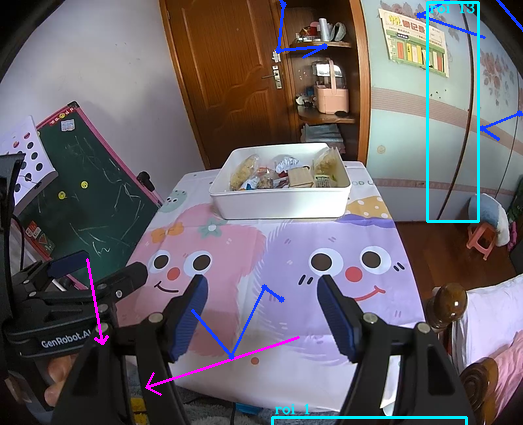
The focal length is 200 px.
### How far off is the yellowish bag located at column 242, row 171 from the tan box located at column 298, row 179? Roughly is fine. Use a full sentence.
The straight-line distance between the tan box located at column 298, row 179 and the yellowish bag located at column 242, row 171 is 6 in.

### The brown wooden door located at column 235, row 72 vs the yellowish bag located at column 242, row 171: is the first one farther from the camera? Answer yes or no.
yes

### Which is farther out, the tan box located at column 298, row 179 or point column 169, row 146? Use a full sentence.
Of the tan box located at column 298, row 179 and point column 169, row 146, the one with the larger depth is point column 169, row 146.

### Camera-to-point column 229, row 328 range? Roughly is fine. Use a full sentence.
Point column 229, row 328 lies at roughly 12 in from the camera.

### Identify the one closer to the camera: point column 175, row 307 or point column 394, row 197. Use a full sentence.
In this photo, of point column 175, row 307 and point column 394, row 197, the one closer to the camera is point column 175, row 307.

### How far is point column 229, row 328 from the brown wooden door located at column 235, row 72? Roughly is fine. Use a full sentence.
The segment joining point column 229, row 328 and the brown wooden door located at column 235, row 72 has a length of 64 in.

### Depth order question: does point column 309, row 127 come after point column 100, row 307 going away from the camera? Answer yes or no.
yes

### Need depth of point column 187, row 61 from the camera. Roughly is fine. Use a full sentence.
Point column 187, row 61 has a depth from the camera of 44 in.

